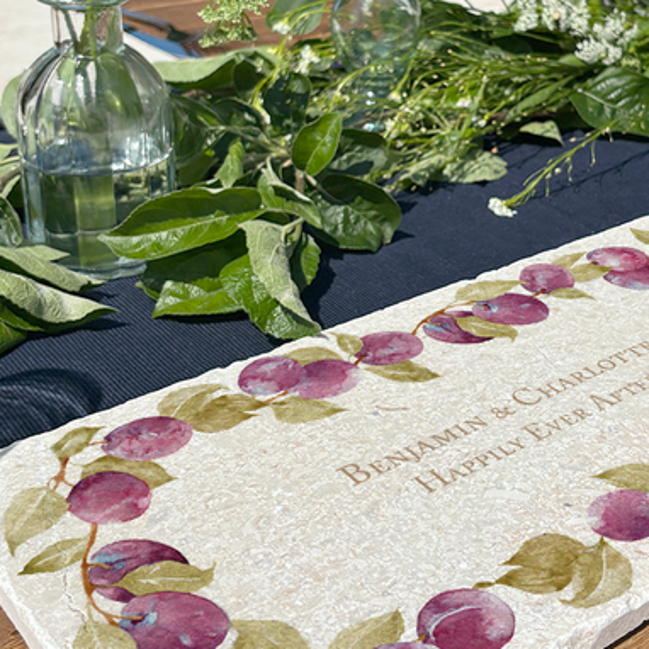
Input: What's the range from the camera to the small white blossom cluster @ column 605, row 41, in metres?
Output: 1.115 metres
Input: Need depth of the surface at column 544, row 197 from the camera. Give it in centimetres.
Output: 101.6 centimetres
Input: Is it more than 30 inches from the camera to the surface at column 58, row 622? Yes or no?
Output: no
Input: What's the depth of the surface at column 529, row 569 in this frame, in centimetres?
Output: 67.0 centimetres
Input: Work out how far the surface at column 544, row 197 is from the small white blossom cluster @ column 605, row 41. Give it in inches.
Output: 6.6 inches
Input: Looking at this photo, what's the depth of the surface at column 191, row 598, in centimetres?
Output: 64.7 centimetres
